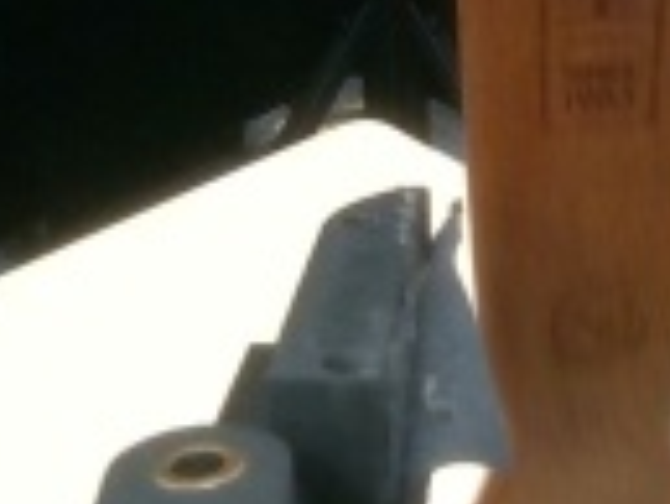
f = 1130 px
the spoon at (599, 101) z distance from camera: 9 cm
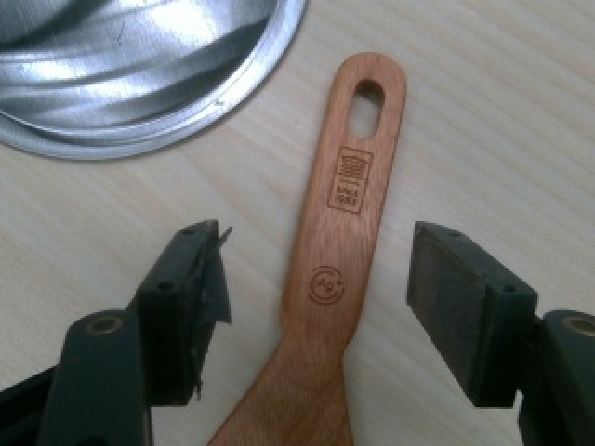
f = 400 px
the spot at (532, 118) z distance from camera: 15 cm
